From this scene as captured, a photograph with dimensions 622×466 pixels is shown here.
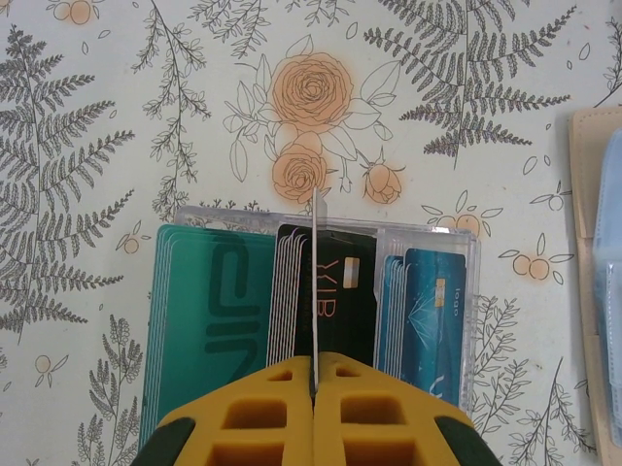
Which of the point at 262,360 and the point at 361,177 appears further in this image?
the point at 361,177

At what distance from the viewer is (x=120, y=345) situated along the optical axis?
0.612 ft

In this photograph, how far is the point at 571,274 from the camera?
17.3cm

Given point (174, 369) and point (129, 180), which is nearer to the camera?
point (174, 369)

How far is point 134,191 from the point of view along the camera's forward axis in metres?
0.19

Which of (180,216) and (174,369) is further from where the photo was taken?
(180,216)

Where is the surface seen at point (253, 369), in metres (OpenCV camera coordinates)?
(-0.019, 0.047, 0.133)

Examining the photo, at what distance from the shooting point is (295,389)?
0.238 feet

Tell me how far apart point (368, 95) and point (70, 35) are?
0.16m

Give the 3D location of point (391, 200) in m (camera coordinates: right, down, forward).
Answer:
(0.040, -0.016, 0.181)

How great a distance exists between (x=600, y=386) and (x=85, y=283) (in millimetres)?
246

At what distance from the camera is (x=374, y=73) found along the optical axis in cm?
18.5

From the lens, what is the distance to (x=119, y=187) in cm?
19.1

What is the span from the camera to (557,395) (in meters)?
0.17

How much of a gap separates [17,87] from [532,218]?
266mm

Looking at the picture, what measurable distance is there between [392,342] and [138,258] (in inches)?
5.10

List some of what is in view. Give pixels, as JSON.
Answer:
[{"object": "thin card", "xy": [314, 291]}, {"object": "clear card tray", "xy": [428, 233]}]

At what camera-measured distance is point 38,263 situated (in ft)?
0.63
